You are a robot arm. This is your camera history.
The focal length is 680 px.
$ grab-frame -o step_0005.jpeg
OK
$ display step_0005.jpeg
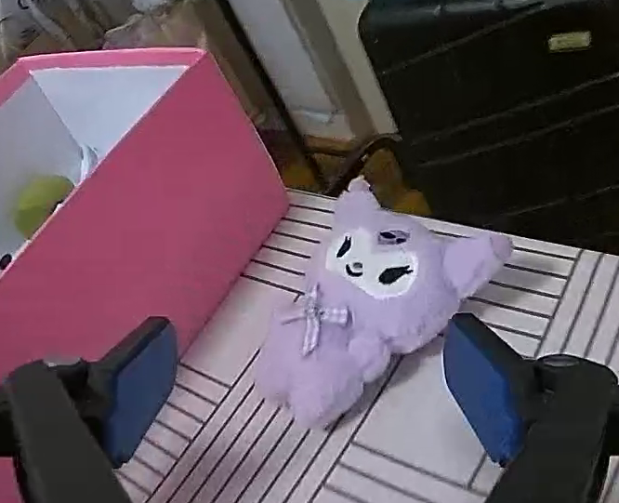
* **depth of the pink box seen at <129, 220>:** 31 cm
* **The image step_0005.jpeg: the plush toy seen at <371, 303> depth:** 28 cm
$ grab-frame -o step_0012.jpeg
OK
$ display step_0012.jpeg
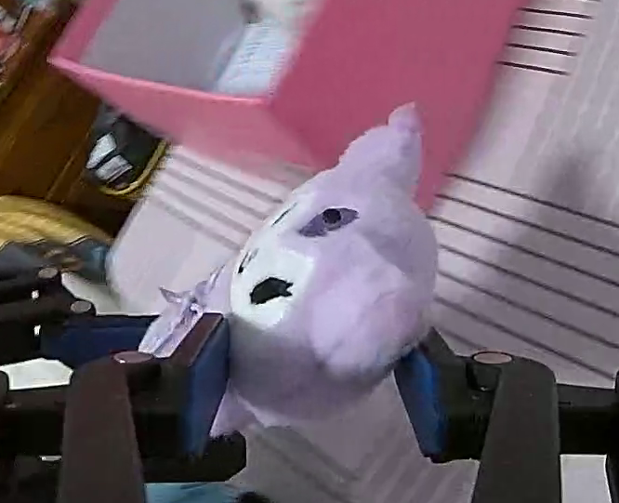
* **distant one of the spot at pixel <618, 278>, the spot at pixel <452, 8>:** The spot at pixel <452, 8>
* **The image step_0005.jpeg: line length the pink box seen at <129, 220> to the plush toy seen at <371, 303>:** 12 cm
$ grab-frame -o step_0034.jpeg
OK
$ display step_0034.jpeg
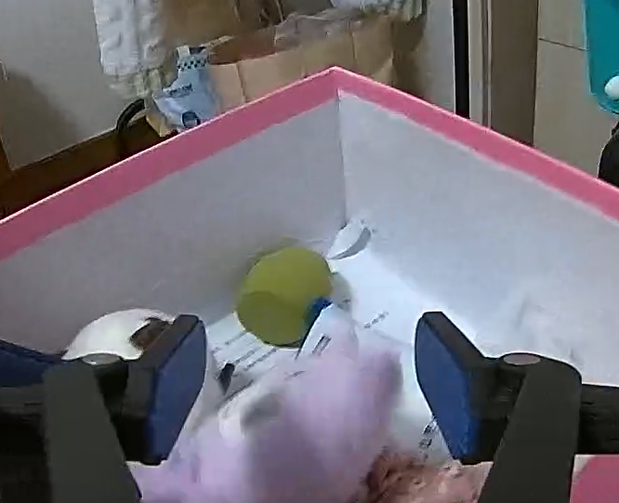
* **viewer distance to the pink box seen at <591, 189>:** 23 cm
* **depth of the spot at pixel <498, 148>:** 26 cm
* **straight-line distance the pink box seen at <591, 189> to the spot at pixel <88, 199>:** 19 cm
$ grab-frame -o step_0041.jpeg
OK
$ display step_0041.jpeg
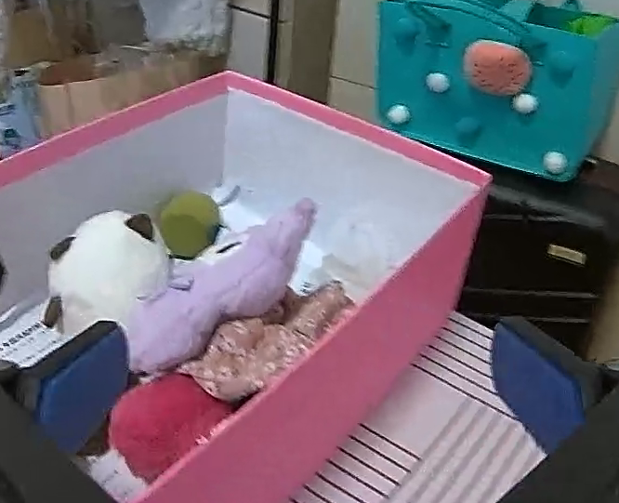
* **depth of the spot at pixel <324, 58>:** 138 cm
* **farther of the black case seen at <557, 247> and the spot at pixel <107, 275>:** The black case seen at <557, 247>
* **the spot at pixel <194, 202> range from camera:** 47 cm
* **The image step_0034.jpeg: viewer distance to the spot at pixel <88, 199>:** 27 cm
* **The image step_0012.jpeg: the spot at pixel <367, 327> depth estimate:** 13 cm
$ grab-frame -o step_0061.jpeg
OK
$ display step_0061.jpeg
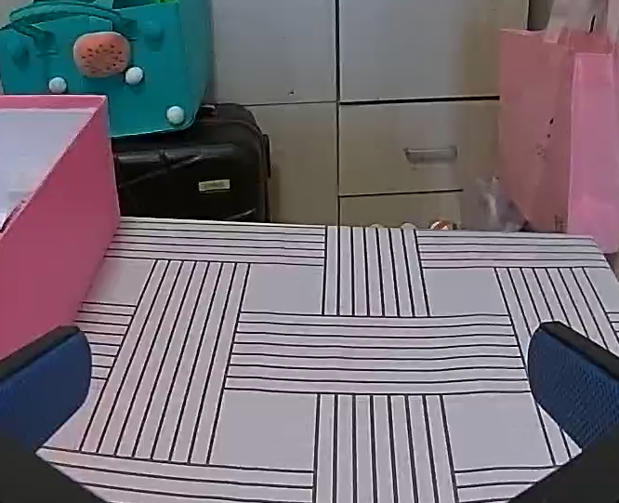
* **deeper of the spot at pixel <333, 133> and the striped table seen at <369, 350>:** The spot at pixel <333, 133>
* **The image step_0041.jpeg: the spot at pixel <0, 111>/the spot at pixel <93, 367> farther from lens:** The spot at pixel <0, 111>
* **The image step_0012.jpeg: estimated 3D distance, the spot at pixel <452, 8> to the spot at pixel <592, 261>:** 12 cm
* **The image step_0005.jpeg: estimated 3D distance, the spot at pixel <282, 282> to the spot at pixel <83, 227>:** 11 cm
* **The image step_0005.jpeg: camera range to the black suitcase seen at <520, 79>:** 79 cm
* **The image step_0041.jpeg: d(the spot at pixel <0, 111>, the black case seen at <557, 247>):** 114 cm
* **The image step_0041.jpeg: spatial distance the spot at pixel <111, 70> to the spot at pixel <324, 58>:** 43 cm
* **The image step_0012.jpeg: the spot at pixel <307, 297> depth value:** 13 cm
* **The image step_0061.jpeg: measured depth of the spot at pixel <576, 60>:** 75 cm
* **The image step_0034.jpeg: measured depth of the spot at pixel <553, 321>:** 27 cm
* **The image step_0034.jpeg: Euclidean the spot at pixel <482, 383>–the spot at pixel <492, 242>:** 19 cm
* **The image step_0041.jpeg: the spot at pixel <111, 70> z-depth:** 129 cm
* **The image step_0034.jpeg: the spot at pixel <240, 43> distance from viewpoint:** 125 cm
